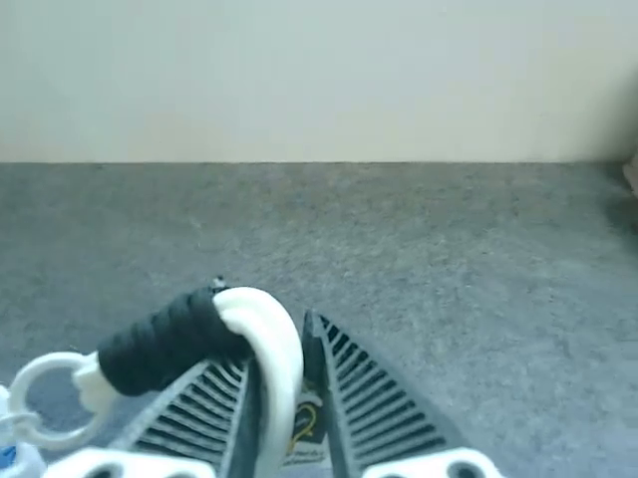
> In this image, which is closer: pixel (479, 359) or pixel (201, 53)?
Pixel (479, 359), by the look of it.
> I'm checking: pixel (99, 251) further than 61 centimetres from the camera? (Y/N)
N
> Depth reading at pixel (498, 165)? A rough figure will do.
I'd say 48 centimetres.
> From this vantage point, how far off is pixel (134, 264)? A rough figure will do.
Pixel (134, 264) sits about 40 centimetres away.
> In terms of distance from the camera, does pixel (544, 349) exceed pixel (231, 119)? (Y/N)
N
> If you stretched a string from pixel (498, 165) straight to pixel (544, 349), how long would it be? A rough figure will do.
About 22 centimetres, straight-line.
